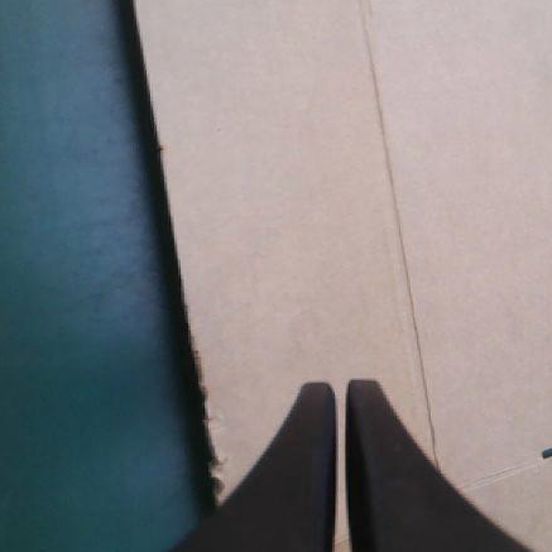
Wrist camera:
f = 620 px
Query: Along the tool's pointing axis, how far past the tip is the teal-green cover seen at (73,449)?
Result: 0.078 m.
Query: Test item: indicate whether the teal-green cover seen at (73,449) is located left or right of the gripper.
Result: Confirmed: left.
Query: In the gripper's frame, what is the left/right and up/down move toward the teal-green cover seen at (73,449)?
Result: Go 0.091 m left and 0.064 m down.
